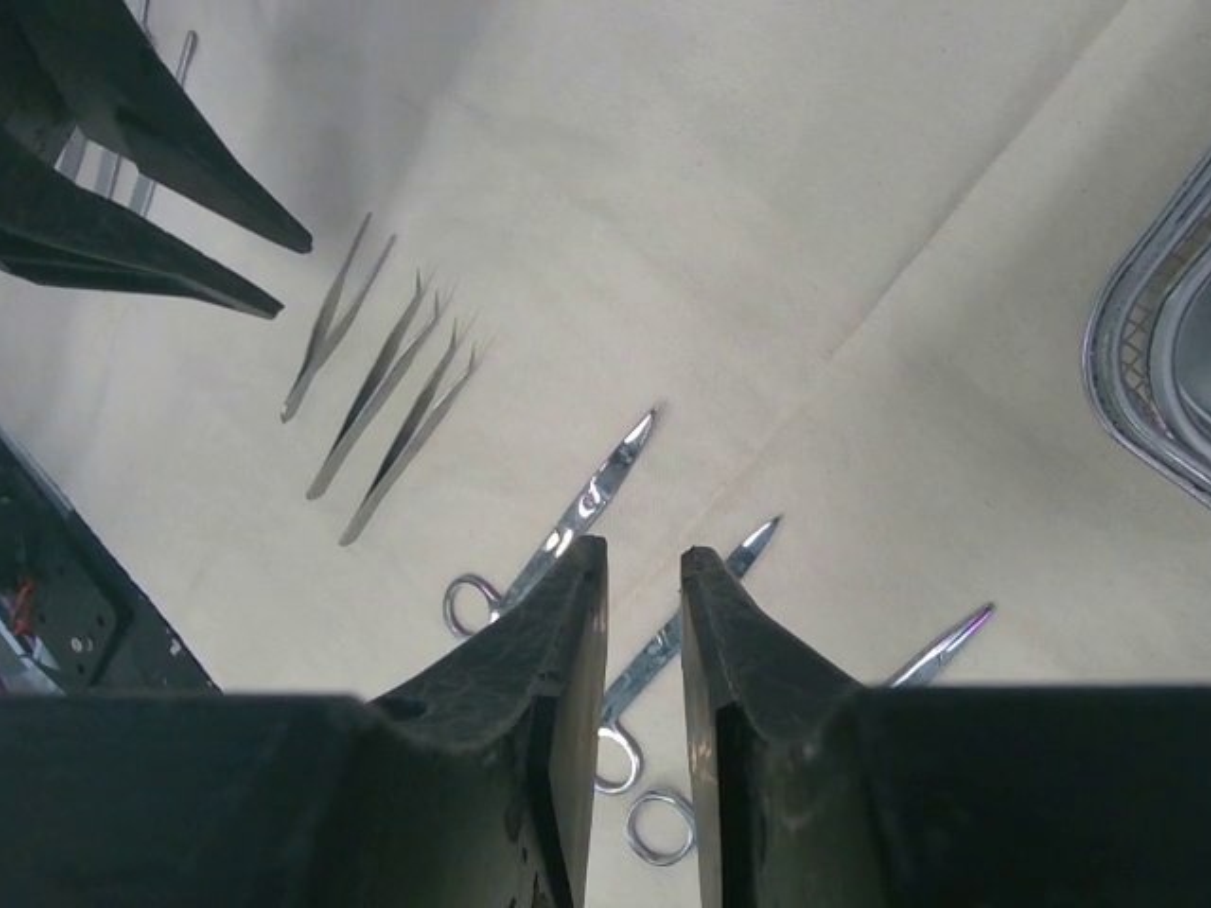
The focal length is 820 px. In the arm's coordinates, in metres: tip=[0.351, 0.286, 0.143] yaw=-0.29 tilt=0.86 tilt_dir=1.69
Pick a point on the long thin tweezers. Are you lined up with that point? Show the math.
Long thin tweezers: at (390, 367)
Spot straight below the gripper: (810, 483)
Gap right in the image: about -0.173 m
Gap up in the image: about 0.038 m
Image right, in the arm's axes = (cos(yaw), sin(yaw)) = (cos(-0.29), sin(-0.29)) = (0.958, -0.286)
Image up, in the arm's axes = (-sin(yaw), cos(yaw)) = (0.286, 0.958)
Move = gap right * image right + gap up * image up = -0.173 * (0.958, -0.286) + 0.038 * (0.286, 0.958) = (-0.155, 0.086) m
New position = tip + move = (0.351, 0.286) + (-0.155, 0.086) = (0.196, 0.372) m
Length of the move = sqrt((-0.155)^2 + 0.086^2) = 0.177 m
Lined up (within 0.02 m)? 0.177 >= 0.02, so no
